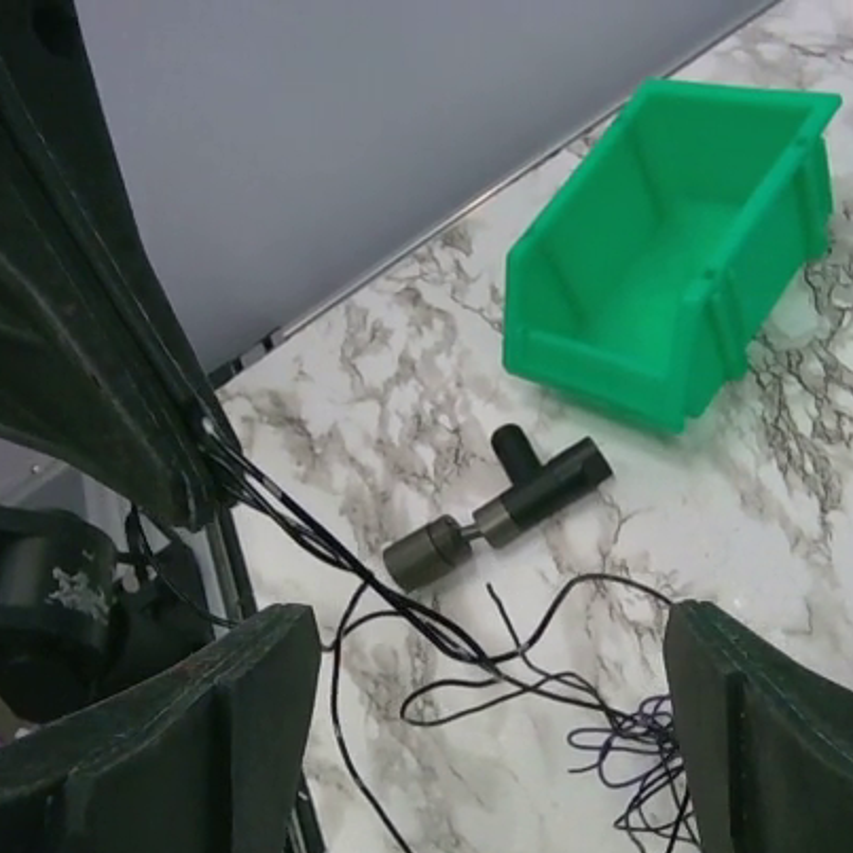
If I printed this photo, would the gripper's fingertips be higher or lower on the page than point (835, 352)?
Lower

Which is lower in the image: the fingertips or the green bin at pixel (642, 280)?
The fingertips

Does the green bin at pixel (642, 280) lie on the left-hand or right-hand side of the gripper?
Right

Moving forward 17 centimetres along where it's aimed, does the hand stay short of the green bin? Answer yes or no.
Yes

